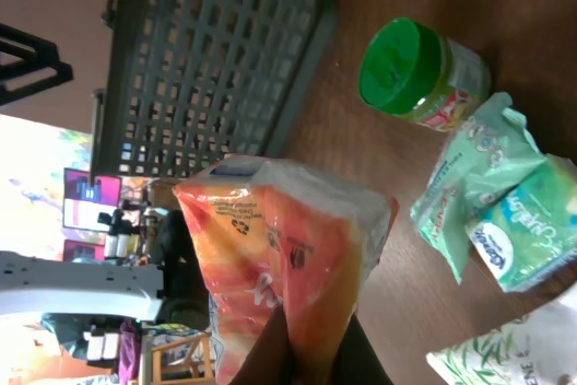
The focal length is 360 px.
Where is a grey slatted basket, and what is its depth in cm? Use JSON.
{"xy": [214, 59], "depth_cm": 47.6}
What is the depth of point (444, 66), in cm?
24.6
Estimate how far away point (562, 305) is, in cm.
19.1
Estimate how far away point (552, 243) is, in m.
0.20
